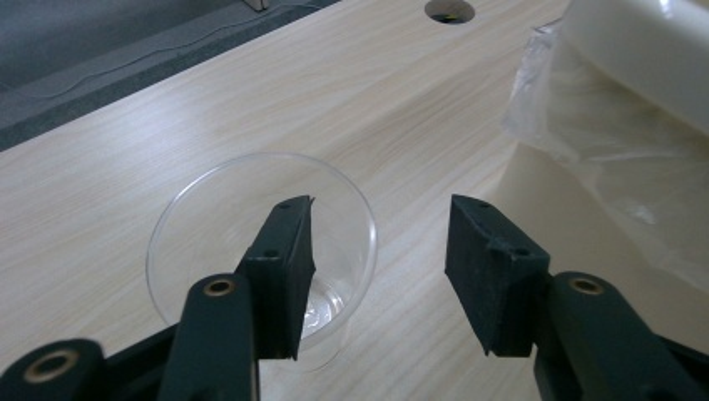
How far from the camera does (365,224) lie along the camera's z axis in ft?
0.732

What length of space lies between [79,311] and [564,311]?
23.0 centimetres

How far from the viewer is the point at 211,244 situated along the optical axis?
0.708 ft

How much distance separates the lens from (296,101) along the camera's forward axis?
11.26 inches

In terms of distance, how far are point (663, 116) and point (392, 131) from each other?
0.193 m

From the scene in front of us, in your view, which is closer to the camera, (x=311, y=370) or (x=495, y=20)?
(x=311, y=370)

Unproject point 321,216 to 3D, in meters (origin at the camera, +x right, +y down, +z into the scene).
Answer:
(-0.020, 0.010, 0.226)

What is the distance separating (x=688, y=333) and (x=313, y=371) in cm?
14.6

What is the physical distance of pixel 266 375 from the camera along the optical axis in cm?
17.6

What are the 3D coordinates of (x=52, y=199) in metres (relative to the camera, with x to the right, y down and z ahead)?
(-0.198, -0.001, 0.236)

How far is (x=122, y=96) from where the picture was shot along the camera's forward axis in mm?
1275

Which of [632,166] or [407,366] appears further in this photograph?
[407,366]

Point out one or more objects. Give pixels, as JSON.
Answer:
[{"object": "clear plastic cup", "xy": [213, 238]}]

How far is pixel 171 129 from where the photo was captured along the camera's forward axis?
0.885 ft

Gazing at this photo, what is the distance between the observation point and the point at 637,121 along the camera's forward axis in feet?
0.280

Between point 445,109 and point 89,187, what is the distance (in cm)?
25.8

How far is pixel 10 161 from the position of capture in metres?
0.254

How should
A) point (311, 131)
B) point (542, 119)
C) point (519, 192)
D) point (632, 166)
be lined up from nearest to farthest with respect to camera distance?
point (632, 166), point (542, 119), point (519, 192), point (311, 131)
